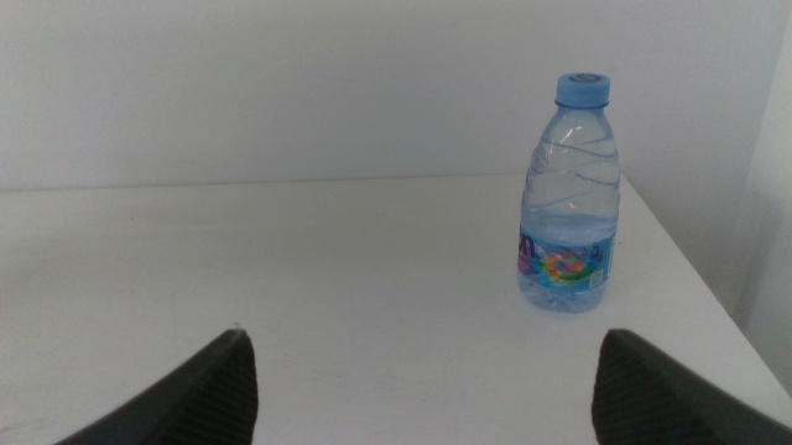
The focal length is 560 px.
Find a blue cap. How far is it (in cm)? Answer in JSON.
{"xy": [584, 87], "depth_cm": 33.2}
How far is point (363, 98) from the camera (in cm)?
60.9
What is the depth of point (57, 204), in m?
0.609
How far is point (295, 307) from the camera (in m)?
0.434
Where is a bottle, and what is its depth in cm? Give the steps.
Pixel: (571, 193)
Edge pixels: (561, 310), (581, 73)
Size in pixels = √((581 - 561)² + (310 - 73)²) = 238 px
Actual size ≈ 16.4 cm
Distance from the camera = focal length · actual size / size in pixels = 560 · 16.4 / 238 = 38.6 cm
